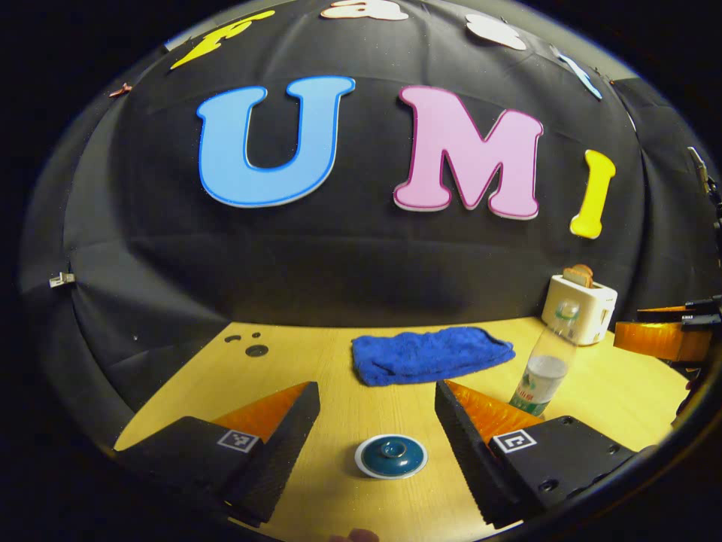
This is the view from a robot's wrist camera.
> Depth to the teacup lid located at (391, 456), please. Report lengths in mm.
Approximately 187 millimeters.
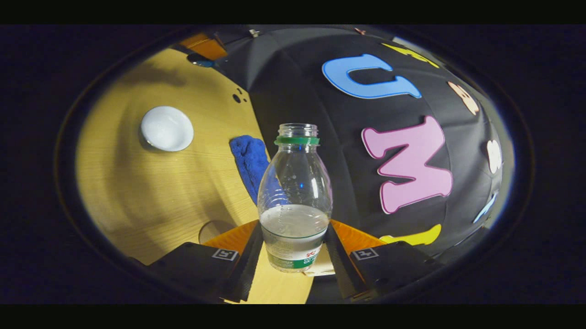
> Depth to the uncapped bottle located at (295, 201), please. Report lengths in mm.
Approximately 99 millimeters.
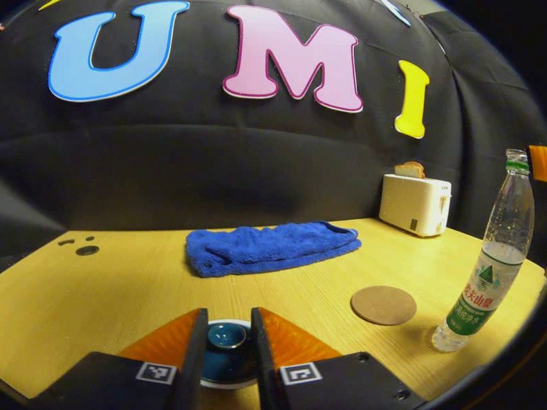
> Depth to the wooden table located at (73, 302), please. Report lengths in mm.
Approximately 171 millimeters.
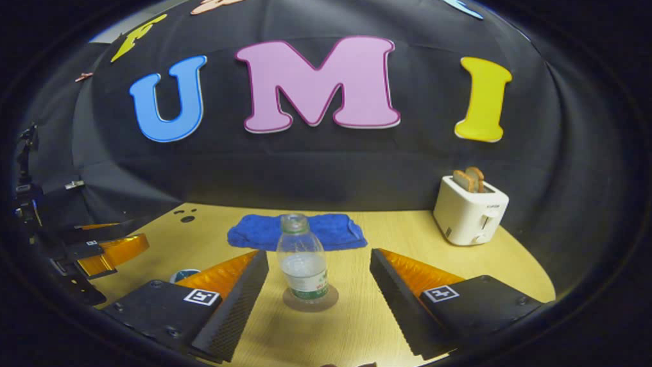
> Depth to the round coaster located at (319, 305), please. Report lengths in mm.
Approximately 303 millimeters.
